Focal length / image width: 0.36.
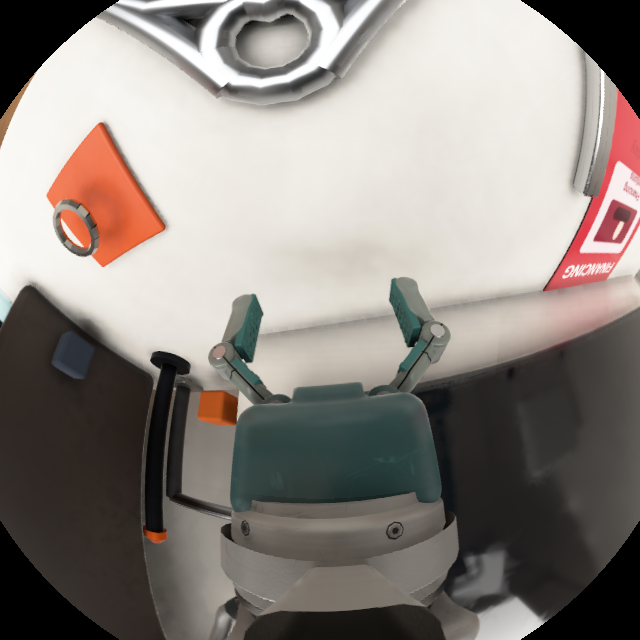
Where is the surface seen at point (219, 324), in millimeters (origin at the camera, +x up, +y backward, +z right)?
(-5, -229, -108)

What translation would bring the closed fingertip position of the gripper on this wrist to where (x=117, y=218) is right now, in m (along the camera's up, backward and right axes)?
(0.058, 0.016, -0.145)

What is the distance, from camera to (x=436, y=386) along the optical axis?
15.4cm

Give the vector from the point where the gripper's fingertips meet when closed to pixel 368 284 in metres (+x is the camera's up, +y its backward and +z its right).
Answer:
(0.017, -0.069, 0.039)

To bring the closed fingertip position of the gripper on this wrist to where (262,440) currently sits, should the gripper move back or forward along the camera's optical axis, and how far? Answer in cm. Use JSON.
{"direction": "back", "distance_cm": 6.6}

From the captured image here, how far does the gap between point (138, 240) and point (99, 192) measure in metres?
0.05

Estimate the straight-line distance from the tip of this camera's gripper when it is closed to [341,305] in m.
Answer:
0.09

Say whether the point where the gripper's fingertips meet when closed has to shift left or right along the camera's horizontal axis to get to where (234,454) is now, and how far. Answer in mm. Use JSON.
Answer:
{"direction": "left", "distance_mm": 26}

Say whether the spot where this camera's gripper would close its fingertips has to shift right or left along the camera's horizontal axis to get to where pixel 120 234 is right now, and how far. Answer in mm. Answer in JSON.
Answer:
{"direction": "left", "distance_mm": 151}

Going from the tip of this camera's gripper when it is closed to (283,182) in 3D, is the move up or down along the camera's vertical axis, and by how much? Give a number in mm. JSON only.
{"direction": "up", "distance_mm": 65}

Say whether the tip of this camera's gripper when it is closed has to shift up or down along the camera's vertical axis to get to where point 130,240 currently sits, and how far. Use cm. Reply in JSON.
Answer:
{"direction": "up", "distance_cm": 4.6}

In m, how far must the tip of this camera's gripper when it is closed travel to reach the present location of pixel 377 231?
0.07

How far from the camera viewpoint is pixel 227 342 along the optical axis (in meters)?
0.10

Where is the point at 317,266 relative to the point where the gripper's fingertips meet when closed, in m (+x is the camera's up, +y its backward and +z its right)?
(0.027, -0.051, -0.004)

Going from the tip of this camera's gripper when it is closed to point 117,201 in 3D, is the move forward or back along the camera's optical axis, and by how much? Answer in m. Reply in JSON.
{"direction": "back", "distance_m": 0.026}

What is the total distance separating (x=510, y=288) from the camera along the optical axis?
7.62 inches

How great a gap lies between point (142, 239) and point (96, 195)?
0.05m

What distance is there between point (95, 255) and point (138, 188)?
90mm

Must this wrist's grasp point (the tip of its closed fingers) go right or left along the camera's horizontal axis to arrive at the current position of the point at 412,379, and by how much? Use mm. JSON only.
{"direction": "right", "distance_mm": 31}

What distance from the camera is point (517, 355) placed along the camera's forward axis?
0.548ft
